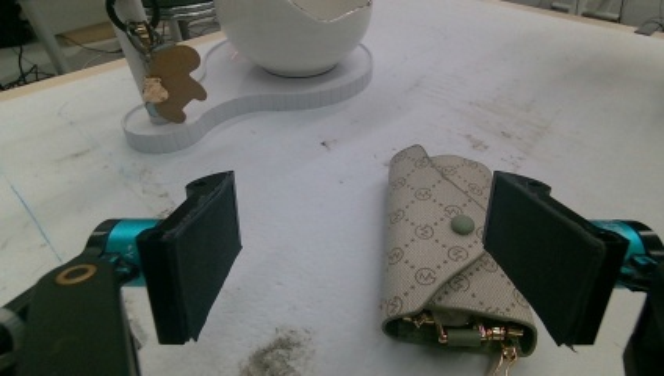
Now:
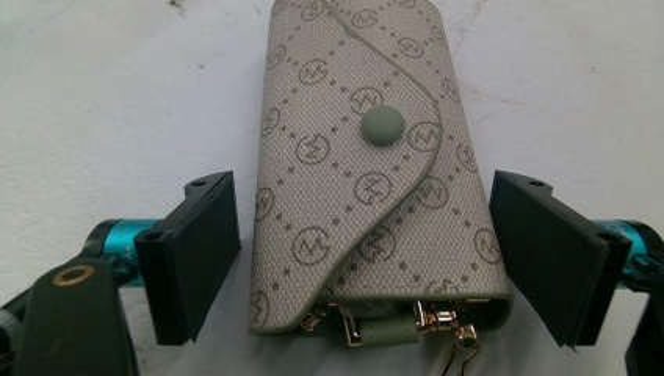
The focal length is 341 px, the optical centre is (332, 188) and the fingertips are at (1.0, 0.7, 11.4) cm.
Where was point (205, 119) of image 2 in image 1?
[345, 212]
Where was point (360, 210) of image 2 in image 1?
[451, 263]
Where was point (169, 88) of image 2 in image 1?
[322, 191]
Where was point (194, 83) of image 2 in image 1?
[337, 191]
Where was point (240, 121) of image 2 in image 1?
[365, 216]
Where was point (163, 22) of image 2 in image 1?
[318, 154]
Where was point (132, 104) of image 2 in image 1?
[300, 197]
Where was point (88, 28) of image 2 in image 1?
[274, 152]
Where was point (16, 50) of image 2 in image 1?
[234, 158]
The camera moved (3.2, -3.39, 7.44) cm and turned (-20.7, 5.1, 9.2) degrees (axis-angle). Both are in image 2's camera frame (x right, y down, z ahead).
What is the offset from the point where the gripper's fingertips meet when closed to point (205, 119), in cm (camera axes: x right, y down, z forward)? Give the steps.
In image 1: (345, 212)
Lens distortion: small
Without the rotation = (345, 212) rotated by (20.7, -5.1, -9.2) degrees = (308, 86)
Parallax in x = 308 - 205 = 103 px
Pixels from centre = 308 - 332 = -24 px
Depth = (focal length · move right - pixels from centre · move ahead) / parallax = (341 · 3.2 - (-24) · 7.44) / 103 = (1091.2 - (-178.56)) / 103 = 1269.76 / 103 = 12.3 cm
Right of the camera = (x - centre x) · depth / focal length = (205 - 332) · 12.3 / 341 = -4.6 cm
Down from the camera = (y - centre y) · depth / focal length = (119 - 188) · 12.3 / 341 = -2.5 cm
From the fingertips = (right, down, depth) - fingertips = (-4.6, -2.5, 12.3) - (1.0, 0.7, 11.4) = (-5.6, -3.2, 0.9) cm
Between the fingers? no
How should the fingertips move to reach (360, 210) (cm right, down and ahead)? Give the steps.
In image 1: (451, 263)
Lens distortion: small
Without the rotation = (451, 263) rotated by (20.7, -5.1, -9.2) degrees = (418, 121)
Parallax in y = 121 - 210 = -89 px
Pixels from centre = 121 - 188 = -67 px
Depth = (focal length · move down - pixels from centre · move ahead) / parallax = (341 · (-3.39) - (-67) · 7.44) / (-89) = (-1155.99 - (-498.48)) / (-89) = -657.51 / (-89) = 7.4 cm
Right of the camera = (x - centre x) · depth / focal length = (360 - 332) · 7.4 / 341 = 0.6 cm
Down from the camera = (y - centre y) · depth / focal length = (210 - 188) · 7.4 / 341 = 0.5 cm
From the fingertips = (right, down, depth) - fingertips = (0.6, 0.5, 7.4) - (1.0, 0.7, 11.4) = (-0.4, -0.2, -4.0) cm
Between the fingers? maybe
